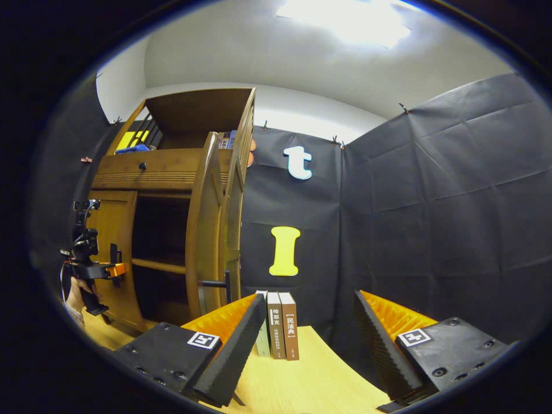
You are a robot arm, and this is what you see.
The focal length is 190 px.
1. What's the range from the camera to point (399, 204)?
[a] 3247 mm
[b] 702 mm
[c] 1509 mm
[b]
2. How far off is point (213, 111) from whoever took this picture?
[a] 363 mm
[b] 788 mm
[b]
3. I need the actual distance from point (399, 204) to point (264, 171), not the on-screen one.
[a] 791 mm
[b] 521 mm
[a]
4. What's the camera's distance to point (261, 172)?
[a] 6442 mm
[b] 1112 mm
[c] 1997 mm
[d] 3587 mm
[b]
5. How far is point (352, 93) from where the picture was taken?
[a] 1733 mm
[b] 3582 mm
[a]
